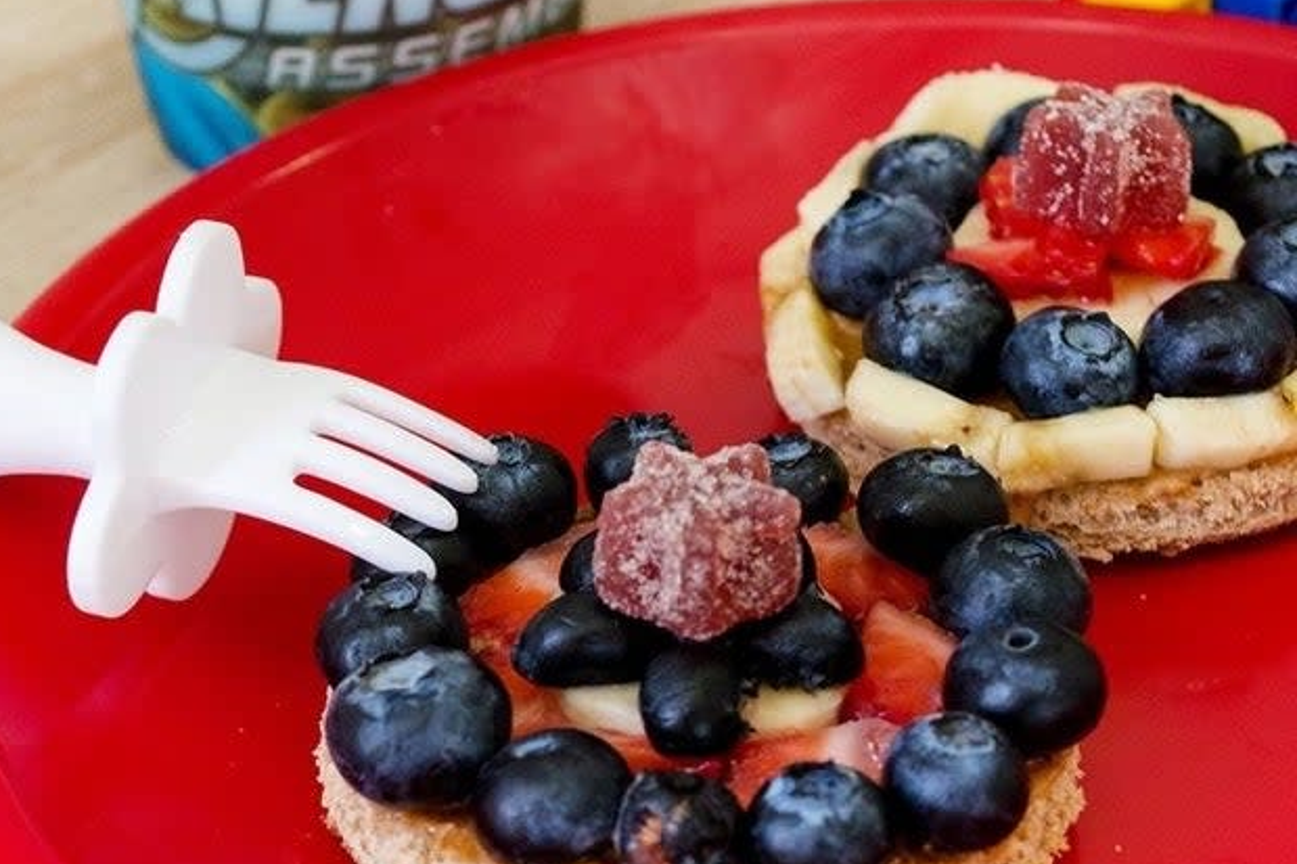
1. Looking at the red gummy bear located at (697, 540), how wide is it? Report lengths in centimeters. Digits only.
2.1
2. Report the depth value at the white plastic fork located at (139, 421). Report lengths in centimeters. Digits only.
37.5
3. How much does the sliced banana located at (754, 710) measure along its longest side? Report lengths in centimeters. Digits only.
2.9
